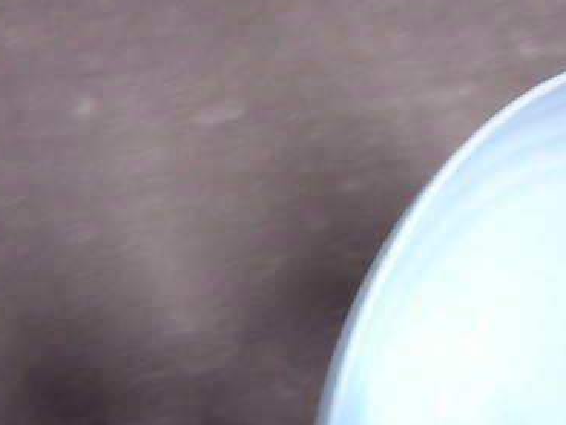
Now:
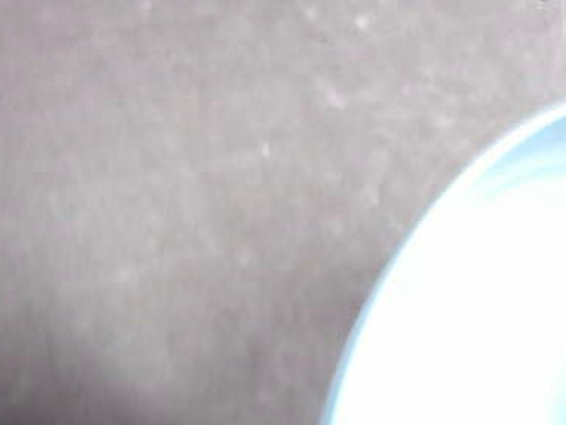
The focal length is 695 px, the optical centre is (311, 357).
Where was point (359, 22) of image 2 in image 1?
out of view
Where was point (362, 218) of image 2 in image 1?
hidden
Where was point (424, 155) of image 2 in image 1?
out of view
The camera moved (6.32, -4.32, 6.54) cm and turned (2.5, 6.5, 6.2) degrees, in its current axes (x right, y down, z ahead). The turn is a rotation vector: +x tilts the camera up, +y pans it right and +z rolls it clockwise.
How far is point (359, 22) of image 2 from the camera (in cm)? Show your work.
In image 1: out of view, so can't triangulate
Estimated depth ≈ 52.7 cm
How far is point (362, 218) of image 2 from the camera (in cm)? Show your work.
In image 1: hidden, so can't triangulate
Estimated depth ≈ 43.0 cm
